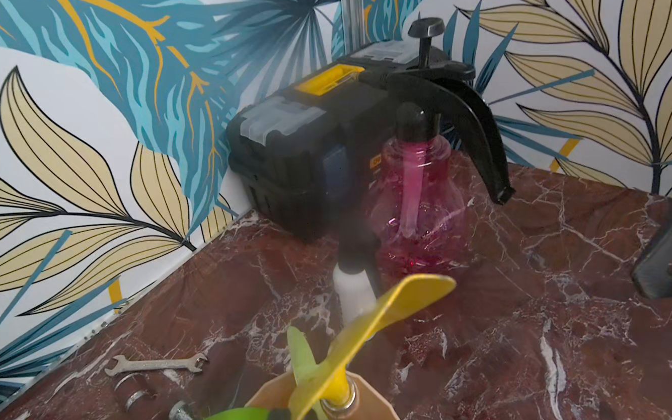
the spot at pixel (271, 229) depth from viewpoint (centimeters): 62
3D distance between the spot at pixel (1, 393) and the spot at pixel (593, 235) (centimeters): 88
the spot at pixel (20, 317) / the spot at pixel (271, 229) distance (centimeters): 40
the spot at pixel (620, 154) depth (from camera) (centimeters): 65
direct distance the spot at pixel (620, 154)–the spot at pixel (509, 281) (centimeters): 34
